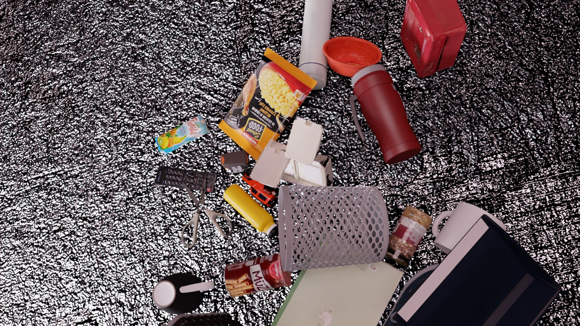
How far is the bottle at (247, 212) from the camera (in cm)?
89.9
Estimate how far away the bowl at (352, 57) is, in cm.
92.4
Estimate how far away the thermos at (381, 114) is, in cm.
87.0
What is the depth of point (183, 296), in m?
0.81
